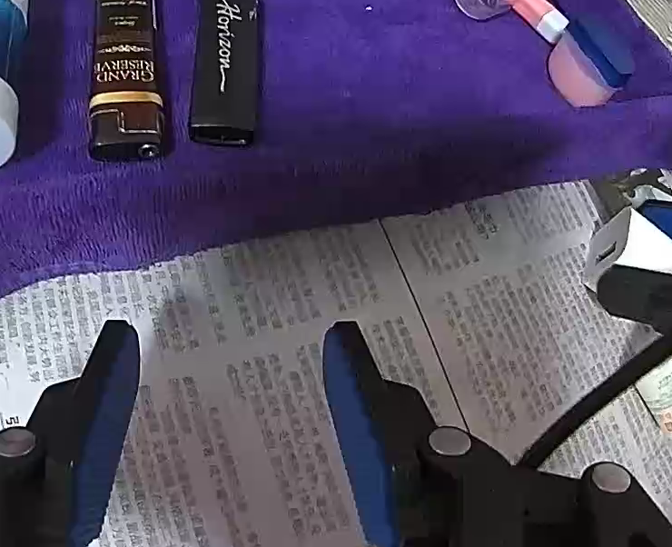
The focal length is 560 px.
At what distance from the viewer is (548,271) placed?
0.629 feet

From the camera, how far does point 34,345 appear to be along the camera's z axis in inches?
5.22

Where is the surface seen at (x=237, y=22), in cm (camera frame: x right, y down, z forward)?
(-3.3, -8.7, 17.8)

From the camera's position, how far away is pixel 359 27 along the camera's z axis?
21.0 cm

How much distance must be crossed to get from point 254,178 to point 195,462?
0.074 meters

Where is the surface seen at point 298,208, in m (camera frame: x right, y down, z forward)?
(-0.010, -0.018, 0.152)

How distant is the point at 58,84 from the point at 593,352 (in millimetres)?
207

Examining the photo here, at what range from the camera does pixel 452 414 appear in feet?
0.522

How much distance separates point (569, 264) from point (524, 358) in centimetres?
4.5

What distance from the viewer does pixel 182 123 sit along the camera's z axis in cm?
16.8

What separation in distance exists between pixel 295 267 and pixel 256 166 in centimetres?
4.1

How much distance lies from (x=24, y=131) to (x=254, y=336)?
0.318ft

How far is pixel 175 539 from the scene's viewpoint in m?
0.125

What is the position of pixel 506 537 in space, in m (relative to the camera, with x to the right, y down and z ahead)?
(0.024, 0.035, 0.066)

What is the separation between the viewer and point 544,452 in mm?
161

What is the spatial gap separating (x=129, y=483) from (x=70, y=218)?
6.8 centimetres

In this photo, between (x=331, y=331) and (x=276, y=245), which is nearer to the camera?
(x=331, y=331)

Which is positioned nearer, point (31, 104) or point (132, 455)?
point (132, 455)

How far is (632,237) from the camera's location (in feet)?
0.575

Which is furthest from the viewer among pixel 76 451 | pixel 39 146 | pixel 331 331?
pixel 39 146

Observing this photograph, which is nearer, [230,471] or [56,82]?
[230,471]

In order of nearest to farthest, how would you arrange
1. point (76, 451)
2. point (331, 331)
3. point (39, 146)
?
point (76, 451) < point (331, 331) < point (39, 146)

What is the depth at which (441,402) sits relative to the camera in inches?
6.29
